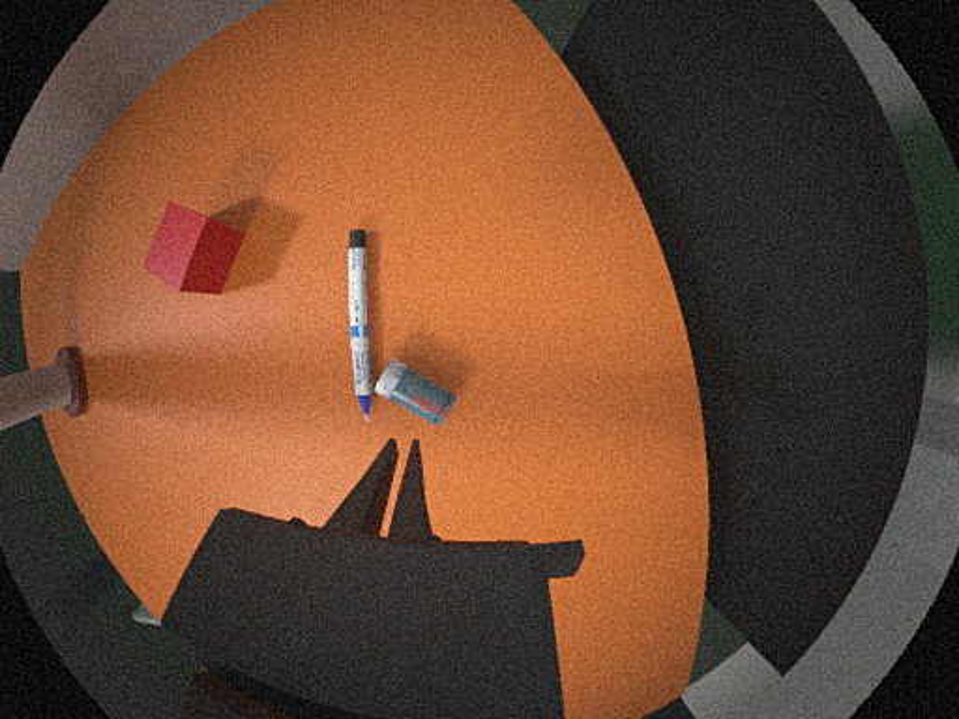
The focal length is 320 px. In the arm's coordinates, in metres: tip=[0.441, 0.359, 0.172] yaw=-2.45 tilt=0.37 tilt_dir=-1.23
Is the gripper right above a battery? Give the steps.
Battery: at (414, 392)
Spot straight below the gripper: (418, 393)
Gap right in the picture ≈ -0.003 m
Gap up in the picture ≈ 0.001 m
Picture right, in the arm's axes = (cos(yaw), sin(yaw)) = (cos(-2.45), sin(-2.45)) = (-0.770, -0.638)
Picture up, in the arm's axes = (-sin(yaw), cos(yaw)) = (0.638, -0.770)
Move = gap right * picture right + gap up * picture up = -0.003 * (-0.770, -0.638) + 0.001 * (0.638, -0.770) = (0.003, 0.001) m
Target = tip + move = (0.441, 0.359) + (0.003, 0.001) = (0.444, 0.360) m
Distance to move = sqrt(0.003^2 + 0.001^2) = 0.003 m
Lined up (within 0.02 m)? 0.003 < 0.02, so yes
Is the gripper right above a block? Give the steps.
Block: at (191, 251)
Spot straight below the gripper: (418, 393)
Gap right in the picture ≈ -0.154 m
Gap up in the picture ≈ 0.101 m
Picture right, in the arm's axes = (cos(yaw), sin(yaw)) = (cos(-2.45), sin(-2.45)) = (-0.770, -0.638)
Picture up, in the arm's axes = (-sin(yaw), cos(yaw)) = (0.638, -0.770)
Move = gap right * picture right + gap up * picture up = -0.154 * (-0.770, -0.638) + 0.101 * (0.638, -0.770) = (0.183, 0.020) m
Target = tip + move = (0.441, 0.359) + (0.183, 0.020) = (0.624, 0.379) m
Distance to move = sqrt(0.183^2 + 0.020^2) = 0.184 m
Lined up (within 0.02 m)? 0.184 >= 0.02, so no
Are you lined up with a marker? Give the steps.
Marker: at (360, 317)
Spot straight below the gripper: (418, 393)
Gap right in the picture ≈ -0.039 m
Gap up in the picture ≈ 0.050 m
Picture right, in the arm's axes = (cos(yaw), sin(yaw)) = (cos(-2.45), sin(-2.45)) = (-0.770, -0.638)
Picture up, in the arm's axes = (-sin(yaw), cos(yaw)) = (0.638, -0.770)
Move = gap right * picture right + gap up * picture up = -0.039 * (-0.770, -0.638) + 0.050 * (0.638, -0.770) = (0.062, -0.014) m
Target = tip + move = (0.441, 0.359) + (0.062, -0.014) = (0.503, 0.345) m
Distance to move = sqrt(0.062^2 + (-0.014)^2) = 0.064 m
Lined up (within 0.02 m)? 0.064 >= 0.02, so no
